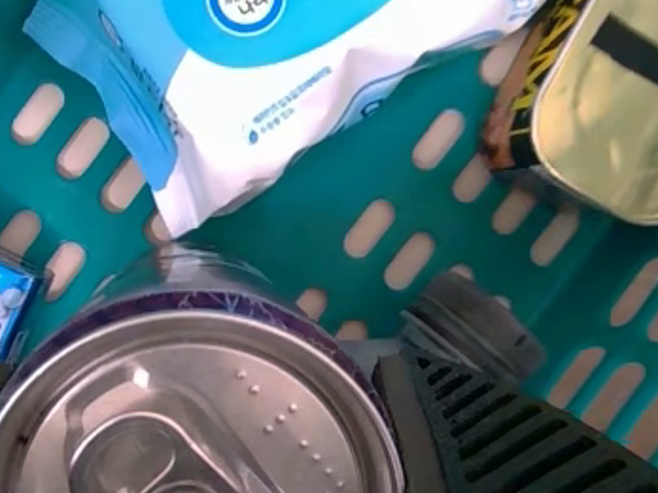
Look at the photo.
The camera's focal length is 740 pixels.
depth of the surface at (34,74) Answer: 22.7 cm
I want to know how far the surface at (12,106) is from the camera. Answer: 22.7 cm
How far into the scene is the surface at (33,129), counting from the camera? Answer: 22.9 cm
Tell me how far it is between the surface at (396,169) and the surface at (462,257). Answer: 3.8 cm
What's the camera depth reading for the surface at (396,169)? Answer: 25.1 cm
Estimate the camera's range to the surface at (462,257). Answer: 25.8 cm
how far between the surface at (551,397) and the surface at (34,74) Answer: 19.1 cm
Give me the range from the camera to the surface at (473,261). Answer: 25.9 cm
